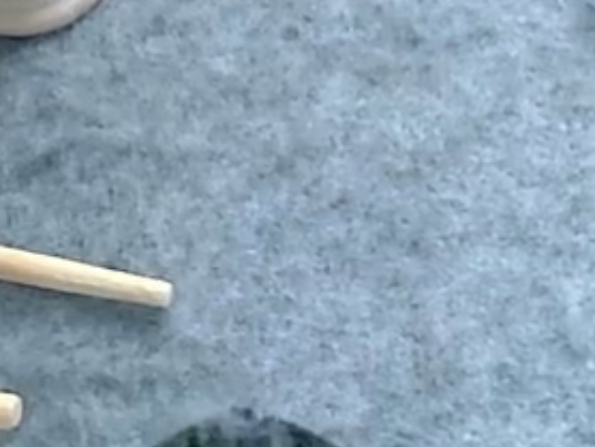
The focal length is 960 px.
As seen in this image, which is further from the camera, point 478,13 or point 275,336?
point 478,13

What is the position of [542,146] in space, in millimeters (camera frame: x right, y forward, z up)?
(46, 182, 15)

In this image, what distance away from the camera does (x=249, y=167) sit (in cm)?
18.0

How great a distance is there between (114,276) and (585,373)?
0.083m

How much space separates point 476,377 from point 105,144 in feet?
0.262

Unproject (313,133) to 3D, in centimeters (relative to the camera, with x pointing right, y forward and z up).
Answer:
(0.3, 18.3, 1.7)

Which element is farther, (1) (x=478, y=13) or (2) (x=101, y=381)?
(1) (x=478, y=13)

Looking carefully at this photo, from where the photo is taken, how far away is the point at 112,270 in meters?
0.171

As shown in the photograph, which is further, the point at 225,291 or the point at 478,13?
the point at 478,13

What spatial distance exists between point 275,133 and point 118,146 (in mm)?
29

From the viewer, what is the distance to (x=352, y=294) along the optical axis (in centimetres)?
17.0

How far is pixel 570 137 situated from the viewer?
183 millimetres

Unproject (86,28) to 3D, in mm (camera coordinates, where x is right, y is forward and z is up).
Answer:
(-41, 191, 38)

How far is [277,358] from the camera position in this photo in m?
0.166

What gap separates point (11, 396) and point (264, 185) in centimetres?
5.7

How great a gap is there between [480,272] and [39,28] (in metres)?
0.096

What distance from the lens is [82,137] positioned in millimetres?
182

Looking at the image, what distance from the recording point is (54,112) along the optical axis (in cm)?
18.4

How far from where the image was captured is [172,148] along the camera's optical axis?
0.593ft

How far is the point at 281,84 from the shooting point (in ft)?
0.613
